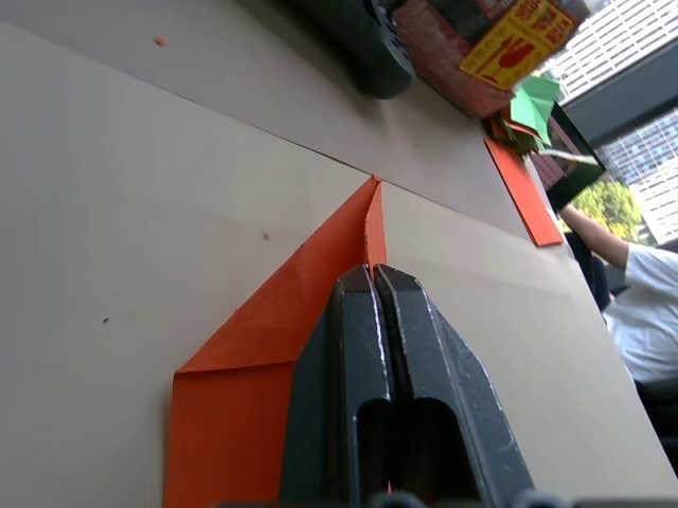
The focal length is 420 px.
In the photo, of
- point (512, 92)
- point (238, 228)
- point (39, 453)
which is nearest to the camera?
point (39, 453)

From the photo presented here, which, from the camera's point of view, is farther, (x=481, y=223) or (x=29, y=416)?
(x=481, y=223)

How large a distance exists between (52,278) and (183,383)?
0.146 ft

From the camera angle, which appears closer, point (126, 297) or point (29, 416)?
point (29, 416)

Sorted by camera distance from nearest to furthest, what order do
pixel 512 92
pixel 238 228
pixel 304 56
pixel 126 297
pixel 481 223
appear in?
1. pixel 126 297
2. pixel 238 228
3. pixel 304 56
4. pixel 481 223
5. pixel 512 92

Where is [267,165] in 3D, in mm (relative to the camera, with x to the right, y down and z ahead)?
(-32, -39, 194)

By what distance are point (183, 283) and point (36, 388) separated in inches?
1.94

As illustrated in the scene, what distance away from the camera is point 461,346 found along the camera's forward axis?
0.070 metres

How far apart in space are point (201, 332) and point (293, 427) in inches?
3.19

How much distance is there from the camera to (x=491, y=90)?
0.468m

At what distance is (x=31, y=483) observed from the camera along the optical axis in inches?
3.52

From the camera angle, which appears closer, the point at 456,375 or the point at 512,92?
the point at 456,375

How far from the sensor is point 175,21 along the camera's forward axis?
192 mm

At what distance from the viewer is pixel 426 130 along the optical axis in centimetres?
37.5

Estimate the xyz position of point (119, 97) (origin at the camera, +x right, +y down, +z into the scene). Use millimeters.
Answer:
(-78, -55, 150)

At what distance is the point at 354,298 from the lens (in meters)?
0.076

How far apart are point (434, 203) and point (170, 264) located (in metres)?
0.229

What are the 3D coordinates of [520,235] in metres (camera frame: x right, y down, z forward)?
(0.204, -0.016, 0.458)

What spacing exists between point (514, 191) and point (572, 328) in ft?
0.570

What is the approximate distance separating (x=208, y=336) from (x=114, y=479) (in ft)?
0.151

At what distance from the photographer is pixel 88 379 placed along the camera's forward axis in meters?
0.105

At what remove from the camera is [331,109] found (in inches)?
10.41

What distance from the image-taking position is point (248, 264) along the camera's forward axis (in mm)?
160
